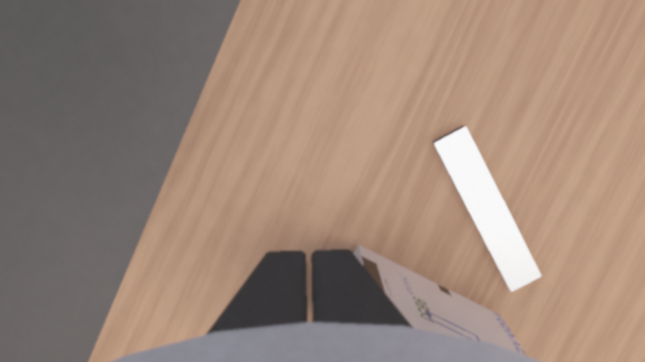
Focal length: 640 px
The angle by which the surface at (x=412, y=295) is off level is 90 deg.
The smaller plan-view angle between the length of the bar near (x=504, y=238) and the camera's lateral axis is 62 deg.
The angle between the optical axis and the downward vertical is 14 deg.
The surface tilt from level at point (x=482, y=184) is 0 deg.
